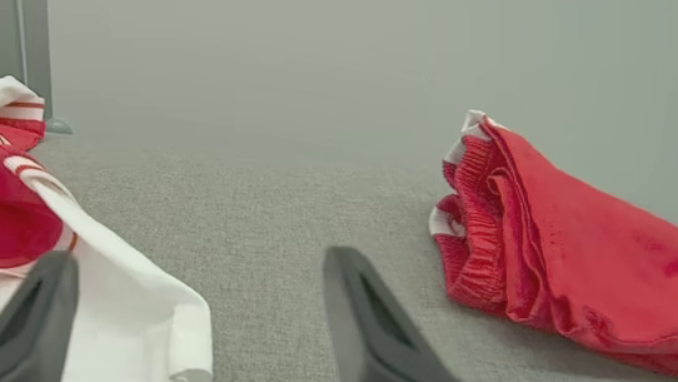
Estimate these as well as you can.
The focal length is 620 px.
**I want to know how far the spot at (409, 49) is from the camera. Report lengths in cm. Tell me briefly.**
79.2 cm from the camera.

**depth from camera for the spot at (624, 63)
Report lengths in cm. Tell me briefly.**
Estimated at 84.9 cm.

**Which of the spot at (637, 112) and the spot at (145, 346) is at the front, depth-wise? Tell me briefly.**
That's the spot at (145, 346).

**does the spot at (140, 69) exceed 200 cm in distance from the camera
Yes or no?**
no

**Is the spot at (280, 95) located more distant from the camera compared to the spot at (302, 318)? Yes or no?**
yes

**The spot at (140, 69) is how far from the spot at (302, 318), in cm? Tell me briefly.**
That's roughly 54.6 cm.

